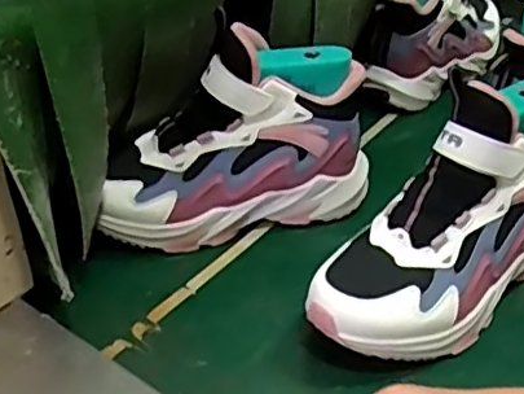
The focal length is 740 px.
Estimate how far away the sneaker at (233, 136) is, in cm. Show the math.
Edge pixels: (108, 166), (369, 164)
True size across the line of sight ≈ 21.3 cm
Size in pixels = √((369 − 108)² + (166 − 164)²) = 261 px
Distance from the camera = focal length × true size / size in pixels = 740 × 21.3 / 261 = 60.4 cm
